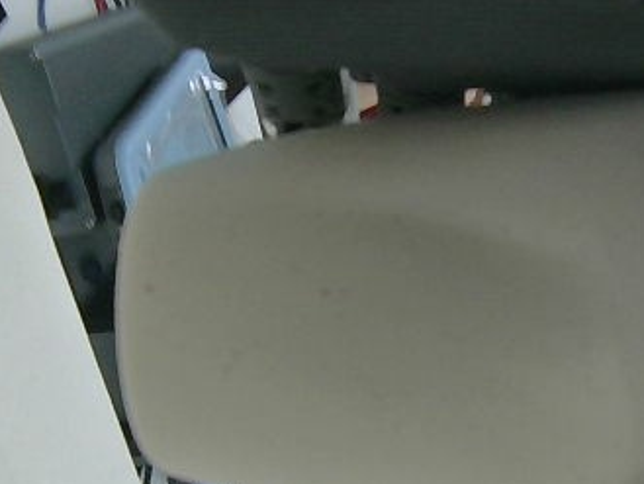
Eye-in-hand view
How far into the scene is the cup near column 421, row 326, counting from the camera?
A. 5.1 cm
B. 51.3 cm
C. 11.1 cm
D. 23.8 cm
C
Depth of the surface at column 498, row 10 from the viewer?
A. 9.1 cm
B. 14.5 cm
A
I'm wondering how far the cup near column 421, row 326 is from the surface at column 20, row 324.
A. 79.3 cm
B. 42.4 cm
B
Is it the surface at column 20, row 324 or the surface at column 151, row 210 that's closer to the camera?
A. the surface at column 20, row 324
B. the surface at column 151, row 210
B
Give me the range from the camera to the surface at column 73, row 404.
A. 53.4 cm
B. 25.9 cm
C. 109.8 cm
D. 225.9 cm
A
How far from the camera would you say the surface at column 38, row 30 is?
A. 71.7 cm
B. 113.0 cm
A
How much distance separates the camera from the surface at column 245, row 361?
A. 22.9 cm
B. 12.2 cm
B
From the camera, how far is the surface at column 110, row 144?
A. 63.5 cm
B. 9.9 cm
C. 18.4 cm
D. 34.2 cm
A
